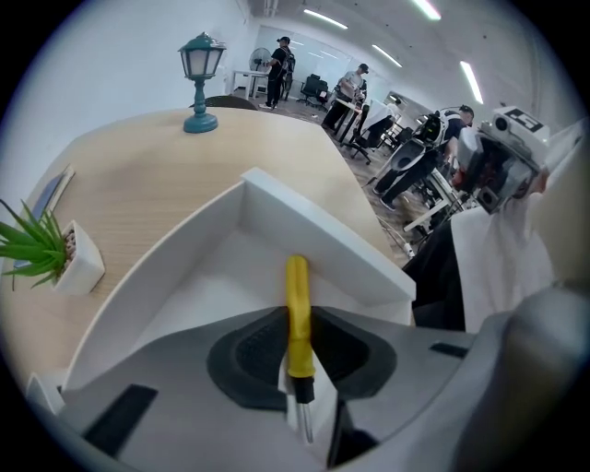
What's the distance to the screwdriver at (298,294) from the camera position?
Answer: 10.5 cm
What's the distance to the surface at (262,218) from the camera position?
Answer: 12.0 cm
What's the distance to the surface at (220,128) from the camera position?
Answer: 23.9 cm
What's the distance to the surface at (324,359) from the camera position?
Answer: 7.9 cm
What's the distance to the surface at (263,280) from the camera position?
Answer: 11.8 cm
